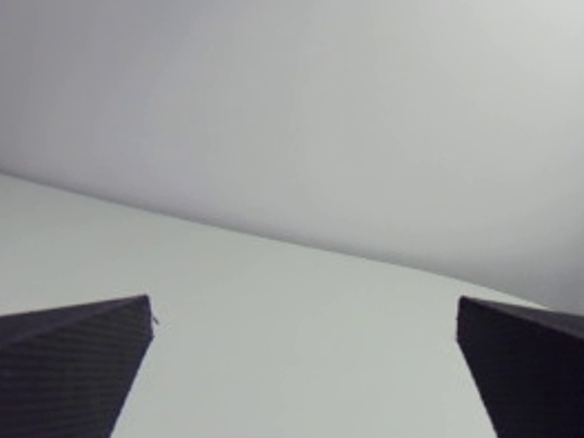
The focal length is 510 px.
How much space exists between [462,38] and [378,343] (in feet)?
1.572

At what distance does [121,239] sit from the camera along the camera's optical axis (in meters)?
0.667

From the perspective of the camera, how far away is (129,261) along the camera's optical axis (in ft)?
1.981

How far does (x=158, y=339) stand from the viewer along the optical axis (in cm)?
45.3

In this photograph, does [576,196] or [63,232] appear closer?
[63,232]

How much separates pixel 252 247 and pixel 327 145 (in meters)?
0.194

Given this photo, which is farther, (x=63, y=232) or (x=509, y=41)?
(x=509, y=41)

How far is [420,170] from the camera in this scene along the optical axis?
2.536 feet

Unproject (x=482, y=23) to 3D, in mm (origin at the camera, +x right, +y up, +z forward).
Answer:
(296, 300, 702)

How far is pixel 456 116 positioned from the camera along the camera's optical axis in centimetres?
74.6

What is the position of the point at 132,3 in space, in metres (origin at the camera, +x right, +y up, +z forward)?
(-0.260, 0.339, 0.729)

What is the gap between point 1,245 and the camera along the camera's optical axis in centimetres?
54.7

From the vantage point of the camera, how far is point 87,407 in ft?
0.271

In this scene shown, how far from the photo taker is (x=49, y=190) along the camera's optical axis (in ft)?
2.613

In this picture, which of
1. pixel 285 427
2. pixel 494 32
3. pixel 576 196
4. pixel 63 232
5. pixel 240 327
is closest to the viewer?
pixel 285 427

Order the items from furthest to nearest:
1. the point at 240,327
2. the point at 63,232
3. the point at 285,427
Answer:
the point at 63,232 → the point at 240,327 → the point at 285,427

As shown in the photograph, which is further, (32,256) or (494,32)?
(494,32)

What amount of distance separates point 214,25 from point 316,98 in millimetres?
196

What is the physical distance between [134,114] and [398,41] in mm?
433

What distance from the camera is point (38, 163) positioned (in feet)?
2.672

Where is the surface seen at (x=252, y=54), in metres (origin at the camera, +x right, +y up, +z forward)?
(-0.062, 0.249, 0.741)

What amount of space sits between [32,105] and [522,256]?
2.913 feet

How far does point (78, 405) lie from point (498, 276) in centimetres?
83.5
